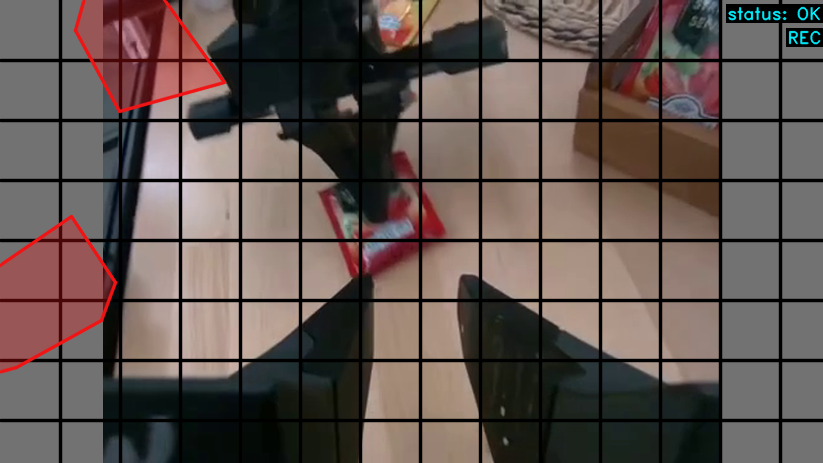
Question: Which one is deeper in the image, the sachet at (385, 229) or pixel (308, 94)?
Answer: the sachet at (385, 229)

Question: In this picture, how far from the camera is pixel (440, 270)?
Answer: 246 millimetres

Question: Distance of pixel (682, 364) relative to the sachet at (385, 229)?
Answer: 162 millimetres

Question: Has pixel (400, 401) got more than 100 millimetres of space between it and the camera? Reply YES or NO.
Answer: YES

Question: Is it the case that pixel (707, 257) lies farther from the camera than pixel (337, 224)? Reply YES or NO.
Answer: NO

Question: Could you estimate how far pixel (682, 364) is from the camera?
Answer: 198 millimetres

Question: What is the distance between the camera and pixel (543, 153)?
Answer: 263 millimetres

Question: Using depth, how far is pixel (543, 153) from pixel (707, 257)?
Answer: 101 millimetres

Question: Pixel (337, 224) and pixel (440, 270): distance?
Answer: 73 millimetres

